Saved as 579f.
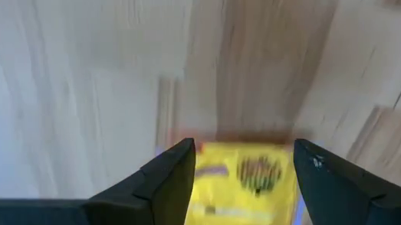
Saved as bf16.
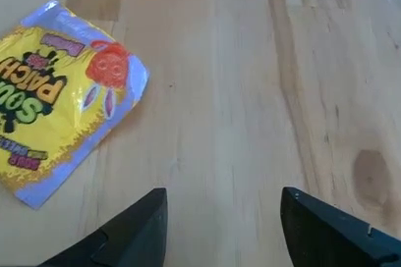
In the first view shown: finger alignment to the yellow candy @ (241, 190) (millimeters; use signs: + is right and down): [-1, 31]
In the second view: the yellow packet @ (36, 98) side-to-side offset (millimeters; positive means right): -75
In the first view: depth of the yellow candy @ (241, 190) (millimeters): 132
